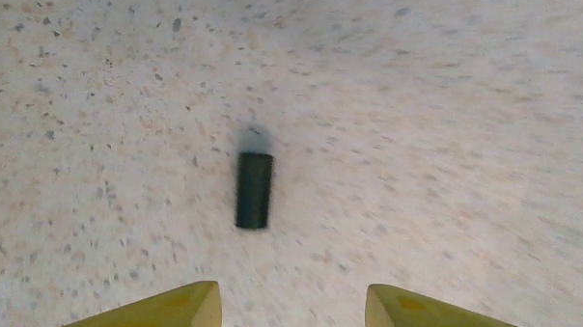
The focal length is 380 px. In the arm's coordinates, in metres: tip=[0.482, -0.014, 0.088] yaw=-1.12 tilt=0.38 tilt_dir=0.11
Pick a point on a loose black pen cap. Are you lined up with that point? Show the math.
Loose black pen cap: at (254, 189)
Going straight down, the gripper lands at: (271, 221)
Gap right in the image ≈ -0.007 m
Gap up in the image ≈ 0.018 m
Image right, in the arm's axes = (cos(yaw), sin(yaw)) = (cos(-1.12), sin(-1.12)) = (0.436, -0.900)
Image up, in the arm's axes = (-sin(yaw), cos(yaw)) = (0.900, 0.436)
Move = gap right × image right + gap up × image up = -0.007 × (0.436, -0.900) + 0.018 × (0.900, 0.436) = (0.013, 0.014) m
New position = tip + move = (0.482, -0.014) + (0.013, 0.014) = (0.495, 0.000) m
Length of the move = √(0.013² + 0.014²) = 0.019 m
Lined up (within 0.02 m)? 0.019 < 0.02, so yes
